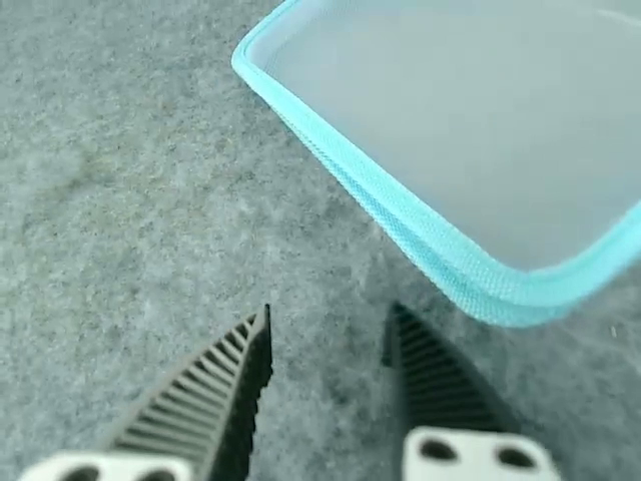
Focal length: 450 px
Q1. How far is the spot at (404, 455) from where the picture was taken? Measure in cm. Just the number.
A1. 7.4

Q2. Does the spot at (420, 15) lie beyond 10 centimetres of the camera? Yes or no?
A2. yes

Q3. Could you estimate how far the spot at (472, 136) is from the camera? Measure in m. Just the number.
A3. 0.175

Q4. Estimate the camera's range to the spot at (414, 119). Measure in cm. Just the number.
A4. 18.4

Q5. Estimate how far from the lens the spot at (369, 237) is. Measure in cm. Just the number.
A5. 17.1

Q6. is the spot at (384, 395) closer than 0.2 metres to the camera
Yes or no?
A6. yes

